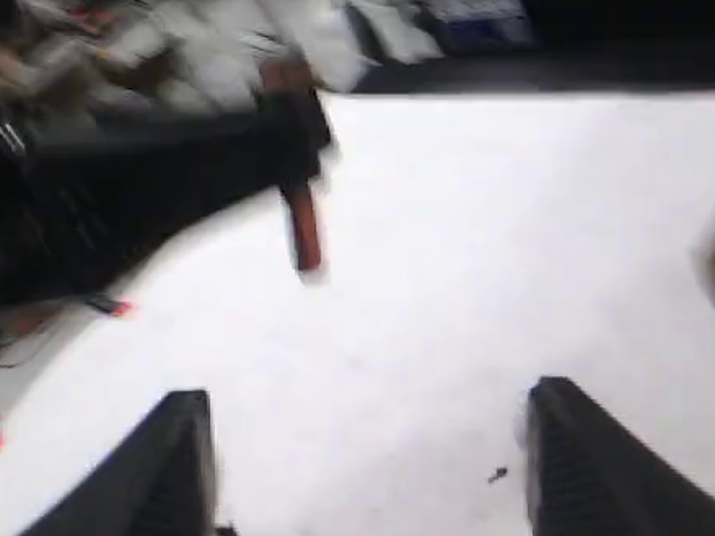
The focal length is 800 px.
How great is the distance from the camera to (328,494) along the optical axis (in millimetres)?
539

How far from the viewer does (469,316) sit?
1.929ft

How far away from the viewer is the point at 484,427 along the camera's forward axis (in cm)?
50.6

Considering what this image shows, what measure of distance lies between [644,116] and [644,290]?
0.20m

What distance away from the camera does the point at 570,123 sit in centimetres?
69.4

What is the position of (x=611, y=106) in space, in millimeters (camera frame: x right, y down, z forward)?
(218, -138, 677)

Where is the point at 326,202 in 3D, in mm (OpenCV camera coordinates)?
(-33, -69, 845)

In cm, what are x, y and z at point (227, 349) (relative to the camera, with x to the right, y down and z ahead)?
(-12.0, 7.4, 74.1)

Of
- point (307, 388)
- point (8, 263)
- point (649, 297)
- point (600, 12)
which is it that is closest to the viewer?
point (8, 263)

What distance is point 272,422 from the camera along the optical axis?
2.055 ft

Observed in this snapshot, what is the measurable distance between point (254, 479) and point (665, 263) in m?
0.32

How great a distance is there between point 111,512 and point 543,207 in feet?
1.90

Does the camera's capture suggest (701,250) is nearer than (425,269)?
Yes

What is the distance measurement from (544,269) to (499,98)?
0.29m

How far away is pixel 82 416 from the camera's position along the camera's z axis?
80.4cm

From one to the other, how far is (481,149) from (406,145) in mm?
111

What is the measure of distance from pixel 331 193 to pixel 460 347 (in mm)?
331

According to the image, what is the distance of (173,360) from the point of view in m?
0.78

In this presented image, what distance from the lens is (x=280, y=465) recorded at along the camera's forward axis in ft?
1.92

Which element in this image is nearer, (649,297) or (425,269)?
(649,297)

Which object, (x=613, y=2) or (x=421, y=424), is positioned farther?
(x=613, y=2)

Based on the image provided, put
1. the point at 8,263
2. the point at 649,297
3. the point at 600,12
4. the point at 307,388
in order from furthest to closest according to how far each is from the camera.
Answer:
1. the point at 600,12
2. the point at 307,388
3. the point at 649,297
4. the point at 8,263

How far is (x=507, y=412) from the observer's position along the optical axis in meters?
0.50
